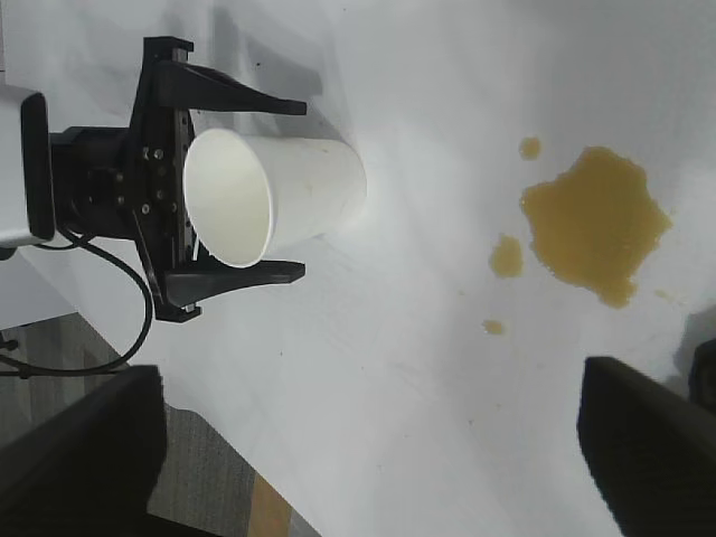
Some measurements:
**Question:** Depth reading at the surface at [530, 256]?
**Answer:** 26.0 cm

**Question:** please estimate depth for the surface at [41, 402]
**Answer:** 257.2 cm

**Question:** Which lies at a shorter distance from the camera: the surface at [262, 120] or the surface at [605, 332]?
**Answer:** the surface at [605, 332]

